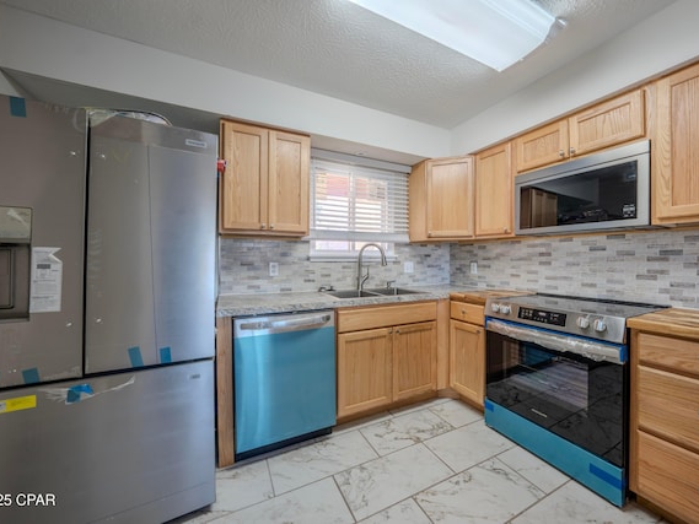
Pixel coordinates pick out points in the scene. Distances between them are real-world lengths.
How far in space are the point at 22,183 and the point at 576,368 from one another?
2630 millimetres

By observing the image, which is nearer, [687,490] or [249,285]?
[687,490]

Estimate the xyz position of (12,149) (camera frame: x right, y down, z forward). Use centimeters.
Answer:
(-124, -42, 111)

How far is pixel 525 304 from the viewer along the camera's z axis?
5.78 ft

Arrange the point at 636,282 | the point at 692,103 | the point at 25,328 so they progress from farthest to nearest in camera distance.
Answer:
1. the point at 636,282
2. the point at 692,103
3. the point at 25,328

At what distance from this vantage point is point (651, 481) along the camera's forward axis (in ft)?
4.11

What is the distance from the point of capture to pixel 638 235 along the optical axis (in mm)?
1747

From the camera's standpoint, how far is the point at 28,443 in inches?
43.9

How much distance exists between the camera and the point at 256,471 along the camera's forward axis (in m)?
1.66

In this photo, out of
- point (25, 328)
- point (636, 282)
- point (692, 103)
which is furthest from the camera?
point (636, 282)

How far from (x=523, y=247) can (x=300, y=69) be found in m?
2.23

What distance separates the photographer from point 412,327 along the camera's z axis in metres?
2.24

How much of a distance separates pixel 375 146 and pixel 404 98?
417mm

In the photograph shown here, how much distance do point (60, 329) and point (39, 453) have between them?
1.52 ft

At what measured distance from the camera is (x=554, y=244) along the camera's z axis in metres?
2.20

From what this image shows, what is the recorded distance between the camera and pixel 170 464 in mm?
1319

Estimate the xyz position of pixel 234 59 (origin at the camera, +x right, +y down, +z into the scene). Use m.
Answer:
(-0.72, -1.27, 1.83)

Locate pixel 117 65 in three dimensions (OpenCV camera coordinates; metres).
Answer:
(-1.30, -1.11, 1.66)

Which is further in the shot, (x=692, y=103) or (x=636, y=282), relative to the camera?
(x=636, y=282)

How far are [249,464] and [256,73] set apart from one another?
8.20ft

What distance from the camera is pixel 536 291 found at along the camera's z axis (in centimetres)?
233

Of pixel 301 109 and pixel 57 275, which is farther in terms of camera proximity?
pixel 301 109

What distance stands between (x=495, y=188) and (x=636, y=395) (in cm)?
162
